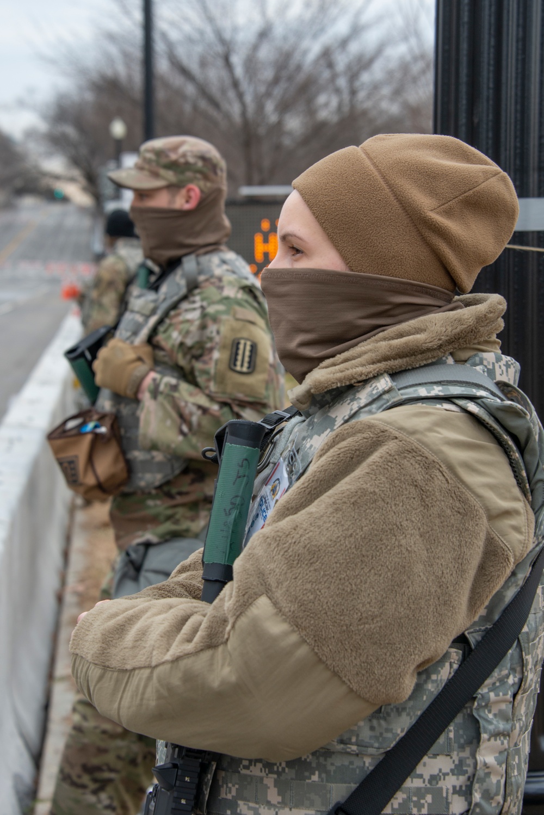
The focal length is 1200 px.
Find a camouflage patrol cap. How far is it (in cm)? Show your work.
Pixel: (174, 165)
Opposite edges: (107, 173), (224, 160)
Apparent span = √((224 − 107)² + (173 − 160)²) = 118 px
Real span ≈ 24.3 cm
Depth = focal length × real span / apparent span = 1200 × 24.3 / 118 = 247.1 cm
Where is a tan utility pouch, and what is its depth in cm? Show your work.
Pixel: (90, 454)
Opposite edges: (75, 413), (106, 498)
Apparent span = √((106 − 75)² + (498 − 413)²) = 90 px
Real span ≈ 17.8 cm
Depth = focal length × real span / apparent span = 1200 × 17.8 / 90 = 237.3 cm
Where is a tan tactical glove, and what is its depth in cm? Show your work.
Pixel: (122, 366)
Opposite edges: (94, 381), (152, 350)
Apparent span = √((152 − 94)² + (381 − 350)²) = 66 px
Real span ≈ 12.7 cm
Depth = focal length × real span / apparent span = 1200 × 12.7 / 66 = 230.9 cm
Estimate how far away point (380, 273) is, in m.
1.500
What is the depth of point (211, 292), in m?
2.355
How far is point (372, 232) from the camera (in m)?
1.493
